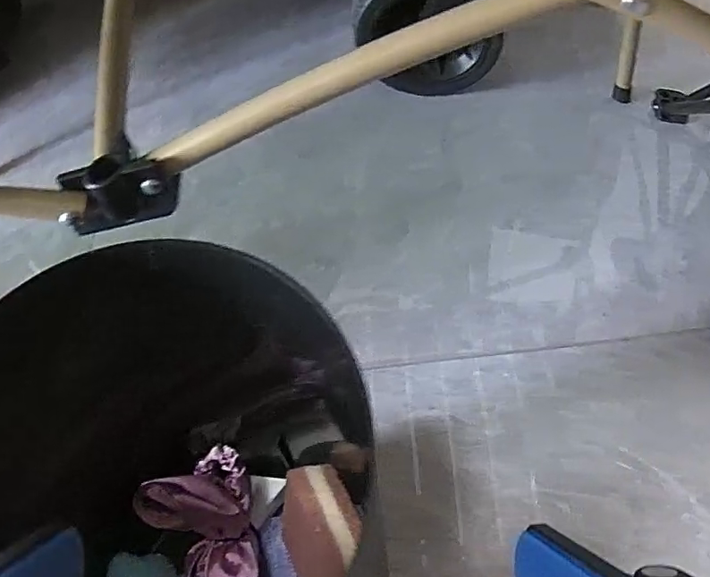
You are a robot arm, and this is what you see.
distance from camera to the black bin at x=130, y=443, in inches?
16.7

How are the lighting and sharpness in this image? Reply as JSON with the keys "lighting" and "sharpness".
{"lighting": "dim inside the container, brighter on the floor", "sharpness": "somewhat soft"}

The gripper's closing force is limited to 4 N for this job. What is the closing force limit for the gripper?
4 N

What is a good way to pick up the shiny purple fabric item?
Pinch it gently by a bunched fold and lift it straight up so it clears the rim.

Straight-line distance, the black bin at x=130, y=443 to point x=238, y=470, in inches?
3.1

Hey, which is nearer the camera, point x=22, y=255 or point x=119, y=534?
point x=119, y=534

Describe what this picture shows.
A view down onto a grey concrete floor shows a round black bin holding a shiny purple fabric item and other objects, with tan metal tubes and a black wheel behind it and blue gripper tips at the bottom edge.

